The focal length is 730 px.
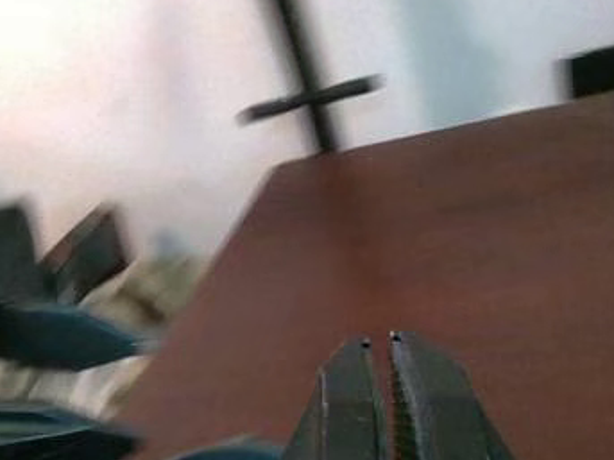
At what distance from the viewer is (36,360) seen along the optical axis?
265 millimetres

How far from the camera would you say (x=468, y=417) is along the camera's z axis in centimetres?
8.1

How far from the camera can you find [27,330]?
258 mm

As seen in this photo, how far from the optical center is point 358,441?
3.06 inches
